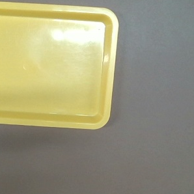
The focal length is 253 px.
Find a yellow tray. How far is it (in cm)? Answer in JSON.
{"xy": [39, 119], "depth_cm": 57.8}
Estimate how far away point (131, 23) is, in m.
0.55
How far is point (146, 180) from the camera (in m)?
0.63
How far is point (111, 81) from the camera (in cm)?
55.3
